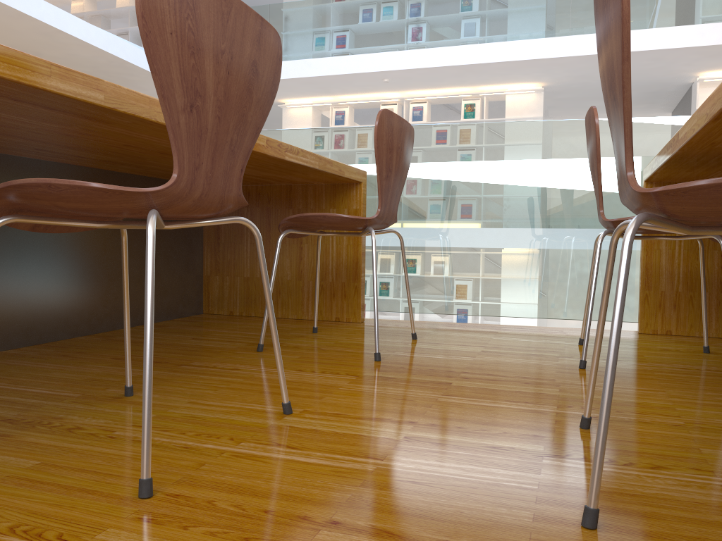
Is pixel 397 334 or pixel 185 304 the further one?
pixel 185 304

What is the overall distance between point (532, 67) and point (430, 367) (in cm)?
632

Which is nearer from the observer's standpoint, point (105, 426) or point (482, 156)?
point (105, 426)

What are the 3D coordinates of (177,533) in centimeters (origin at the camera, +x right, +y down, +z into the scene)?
(-20, 29, 69)

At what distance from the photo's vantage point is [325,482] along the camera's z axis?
0.84 meters

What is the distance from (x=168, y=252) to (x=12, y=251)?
728 mm

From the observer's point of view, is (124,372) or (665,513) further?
(124,372)

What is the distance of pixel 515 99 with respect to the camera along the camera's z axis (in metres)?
8.06

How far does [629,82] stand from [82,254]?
1798 millimetres

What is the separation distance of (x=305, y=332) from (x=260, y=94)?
4.19 ft

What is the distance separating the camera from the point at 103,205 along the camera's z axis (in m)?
0.86

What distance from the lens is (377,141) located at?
5.59 feet

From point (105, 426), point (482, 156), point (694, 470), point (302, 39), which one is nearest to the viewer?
point (694, 470)

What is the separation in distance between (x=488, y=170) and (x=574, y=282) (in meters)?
0.55

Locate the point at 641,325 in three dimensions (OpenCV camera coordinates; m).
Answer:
(1.03, 0.20, 2.29)

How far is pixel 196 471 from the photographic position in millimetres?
874

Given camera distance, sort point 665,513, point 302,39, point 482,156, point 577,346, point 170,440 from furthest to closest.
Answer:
1. point 302,39
2. point 482,156
3. point 577,346
4. point 170,440
5. point 665,513

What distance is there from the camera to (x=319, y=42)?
7735 mm

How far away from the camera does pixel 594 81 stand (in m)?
7.70

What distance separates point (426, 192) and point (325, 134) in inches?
19.5

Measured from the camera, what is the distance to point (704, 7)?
20.8 ft

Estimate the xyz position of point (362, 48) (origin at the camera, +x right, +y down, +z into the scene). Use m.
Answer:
(0.02, -2.68, 7.55)

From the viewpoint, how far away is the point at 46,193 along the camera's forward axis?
0.85 meters
